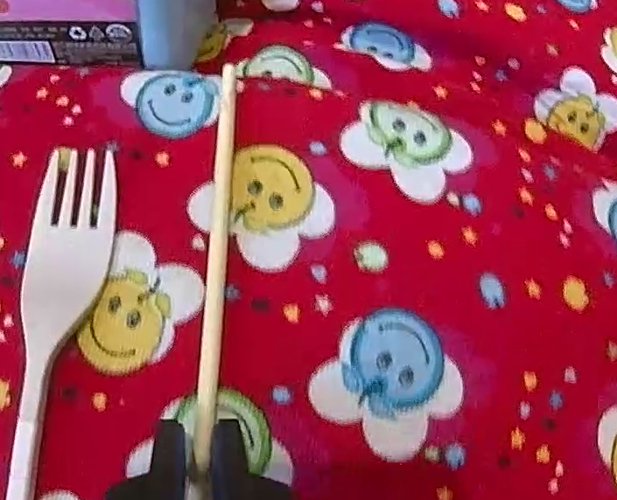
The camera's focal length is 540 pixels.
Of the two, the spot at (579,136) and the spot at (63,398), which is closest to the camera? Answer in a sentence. The spot at (63,398) is closer.
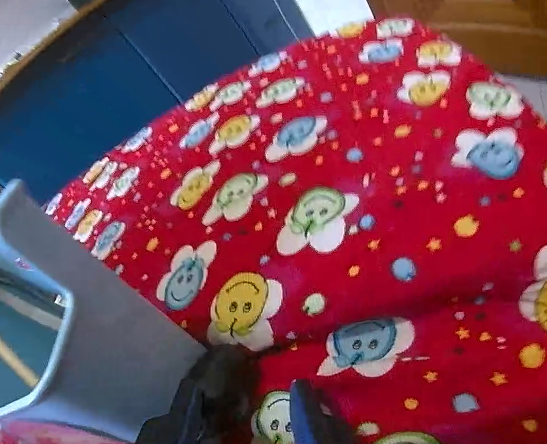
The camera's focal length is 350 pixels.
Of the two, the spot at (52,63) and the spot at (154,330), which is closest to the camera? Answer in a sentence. The spot at (154,330) is closer.
